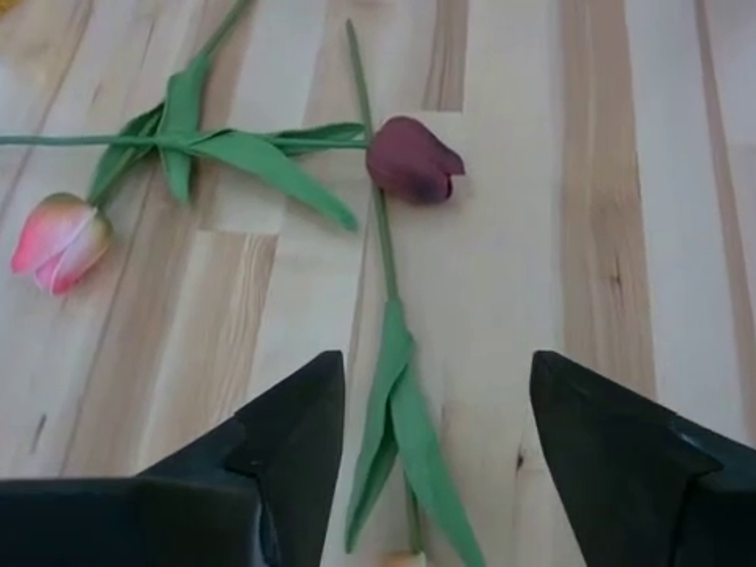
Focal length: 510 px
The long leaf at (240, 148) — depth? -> 26.0 cm
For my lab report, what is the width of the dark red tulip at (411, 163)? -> 4.5 cm
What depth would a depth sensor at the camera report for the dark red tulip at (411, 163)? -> 23.6 cm
